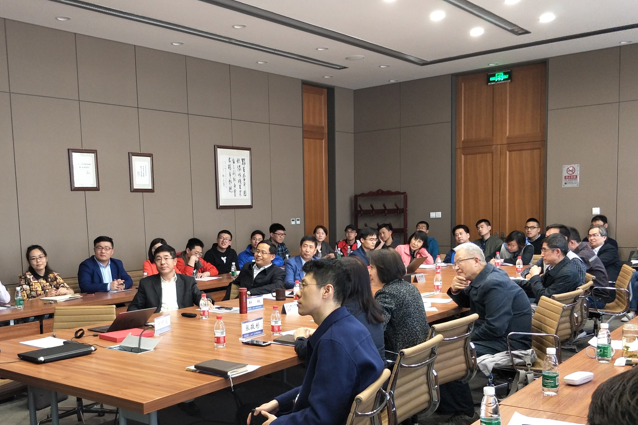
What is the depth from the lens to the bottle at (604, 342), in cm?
265.6
